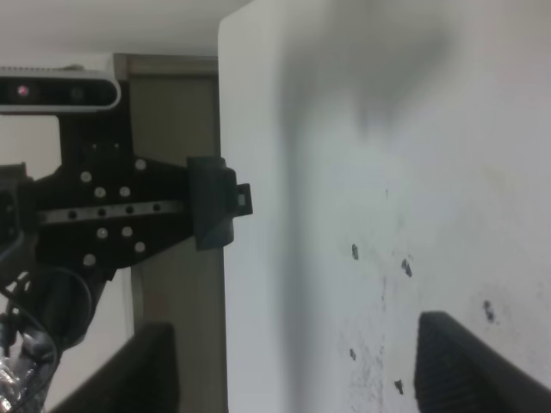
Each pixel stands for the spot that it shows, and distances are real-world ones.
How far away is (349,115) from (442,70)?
9.9 cm

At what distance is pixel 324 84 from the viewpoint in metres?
0.389

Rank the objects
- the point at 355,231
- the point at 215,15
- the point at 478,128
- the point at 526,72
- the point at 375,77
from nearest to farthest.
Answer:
the point at 526,72, the point at 478,128, the point at 375,77, the point at 355,231, the point at 215,15

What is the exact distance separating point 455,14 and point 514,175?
8.6cm

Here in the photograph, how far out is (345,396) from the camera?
0.394 m

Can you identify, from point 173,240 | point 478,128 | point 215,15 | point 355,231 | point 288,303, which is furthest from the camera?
point 215,15

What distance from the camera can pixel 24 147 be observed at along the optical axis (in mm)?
757

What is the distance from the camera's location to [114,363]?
0.349 feet

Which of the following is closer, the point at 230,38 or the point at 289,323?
the point at 289,323

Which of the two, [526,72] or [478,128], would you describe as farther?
[478,128]

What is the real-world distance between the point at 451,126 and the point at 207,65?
23.26 inches

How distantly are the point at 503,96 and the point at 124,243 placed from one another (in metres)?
0.187

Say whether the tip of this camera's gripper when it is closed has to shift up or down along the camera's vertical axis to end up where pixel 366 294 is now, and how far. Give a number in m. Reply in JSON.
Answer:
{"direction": "down", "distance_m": 0.029}

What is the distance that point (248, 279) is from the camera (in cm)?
62.9

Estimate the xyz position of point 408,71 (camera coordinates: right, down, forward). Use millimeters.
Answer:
(72, -75, 292)

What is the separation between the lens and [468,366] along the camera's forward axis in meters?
0.107

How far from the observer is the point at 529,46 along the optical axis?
0.698 ft

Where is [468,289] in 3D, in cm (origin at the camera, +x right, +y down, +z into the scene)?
(9.3, 4.0, 25.6)

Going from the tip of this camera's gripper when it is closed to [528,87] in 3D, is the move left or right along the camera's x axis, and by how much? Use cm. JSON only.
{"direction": "right", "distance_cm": 9.9}

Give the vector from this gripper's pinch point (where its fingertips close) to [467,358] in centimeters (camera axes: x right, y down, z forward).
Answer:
(3.6, 0.1, -1.3)

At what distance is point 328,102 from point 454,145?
143 millimetres

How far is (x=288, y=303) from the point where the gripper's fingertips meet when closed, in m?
0.380

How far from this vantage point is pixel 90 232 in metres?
0.255

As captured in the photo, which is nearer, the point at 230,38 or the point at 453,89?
the point at 453,89

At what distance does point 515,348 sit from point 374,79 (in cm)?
24.7

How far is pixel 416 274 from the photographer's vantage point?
0.975 ft

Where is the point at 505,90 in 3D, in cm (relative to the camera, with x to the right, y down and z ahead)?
(9.7, -5.0, 22.6)
